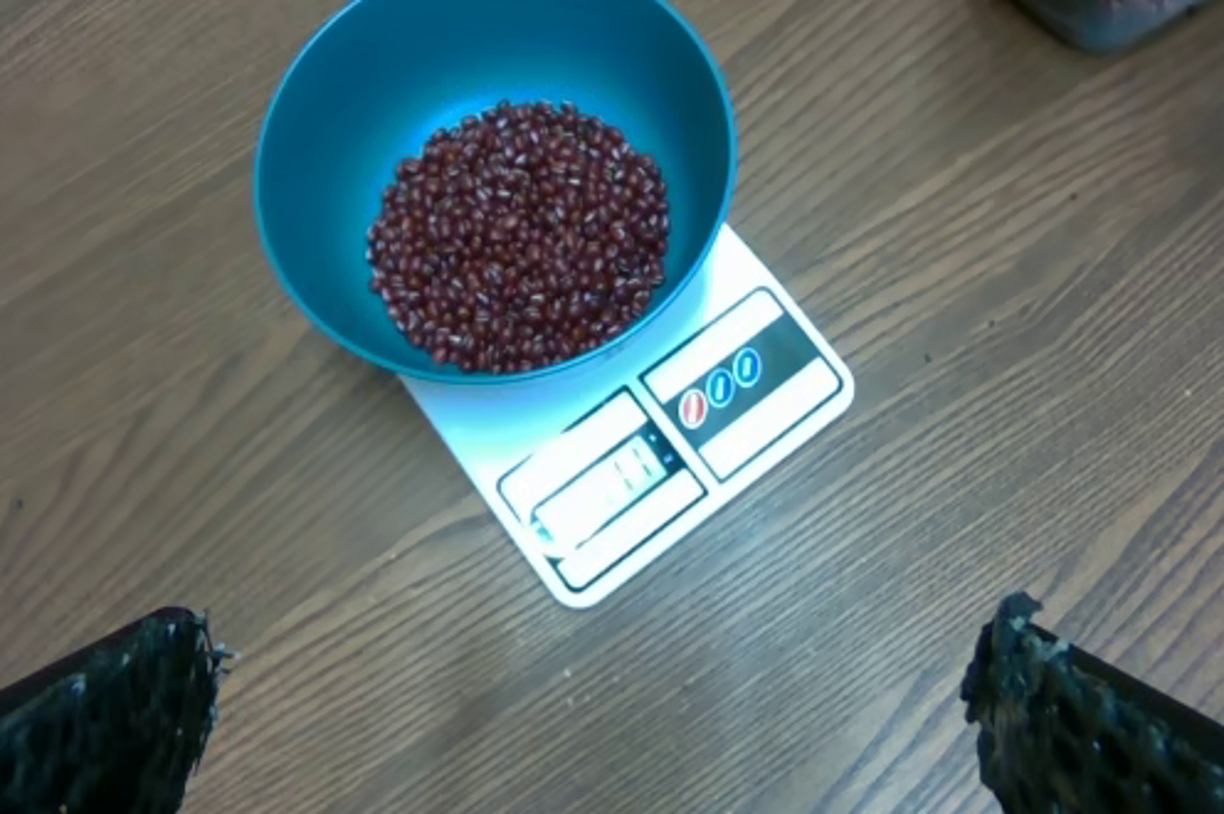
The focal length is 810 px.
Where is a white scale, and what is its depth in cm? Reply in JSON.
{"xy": [608, 452], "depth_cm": 32.9}
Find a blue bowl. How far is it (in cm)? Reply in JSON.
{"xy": [526, 25], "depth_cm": 32.5}
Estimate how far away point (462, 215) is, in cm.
32.5
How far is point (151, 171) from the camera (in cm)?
40.4
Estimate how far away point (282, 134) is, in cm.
28.9
